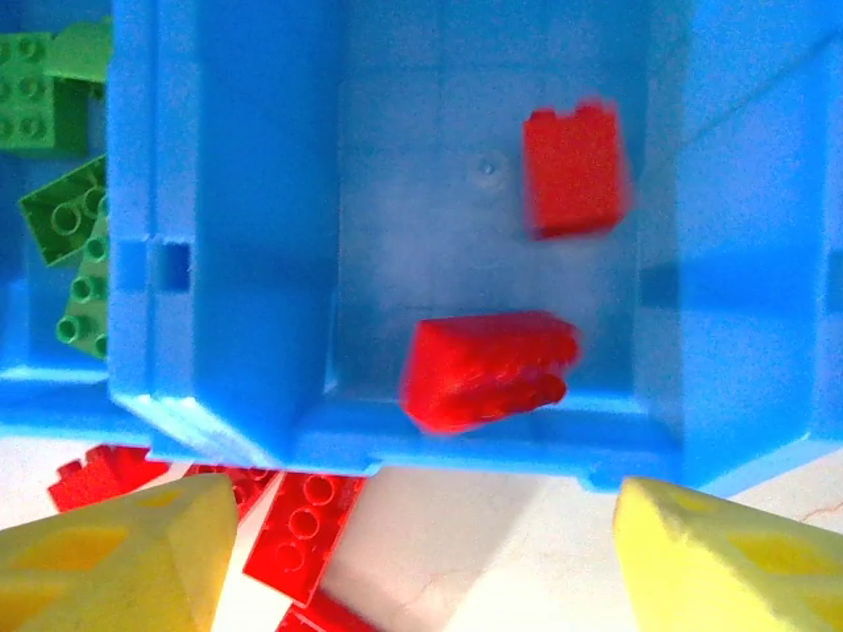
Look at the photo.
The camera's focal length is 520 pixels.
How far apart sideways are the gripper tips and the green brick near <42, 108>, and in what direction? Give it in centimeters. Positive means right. -16.1
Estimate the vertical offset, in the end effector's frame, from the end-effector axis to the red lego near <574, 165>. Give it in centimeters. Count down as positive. -3.7
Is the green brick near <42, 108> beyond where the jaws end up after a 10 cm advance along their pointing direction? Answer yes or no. Yes
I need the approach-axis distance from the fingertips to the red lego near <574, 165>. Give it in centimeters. 12.3
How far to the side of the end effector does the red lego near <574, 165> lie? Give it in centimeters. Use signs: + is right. +5.4
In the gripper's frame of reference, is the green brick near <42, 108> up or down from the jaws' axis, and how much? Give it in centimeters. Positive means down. -5.3
